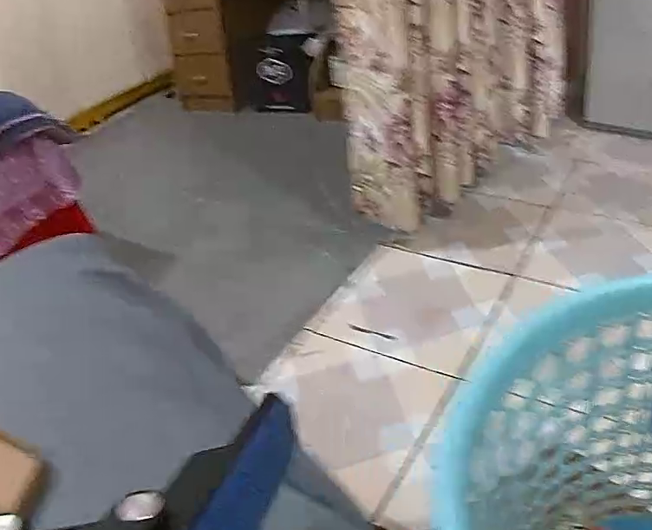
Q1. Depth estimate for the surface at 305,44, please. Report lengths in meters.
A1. 1.954 m

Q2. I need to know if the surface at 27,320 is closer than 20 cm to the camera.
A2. No

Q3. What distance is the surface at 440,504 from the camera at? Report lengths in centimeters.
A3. 17.8 cm

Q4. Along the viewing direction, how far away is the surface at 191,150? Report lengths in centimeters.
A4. 198.7 cm

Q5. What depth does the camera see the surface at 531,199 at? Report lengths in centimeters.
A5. 128.3 cm

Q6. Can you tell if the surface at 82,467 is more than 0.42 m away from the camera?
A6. No

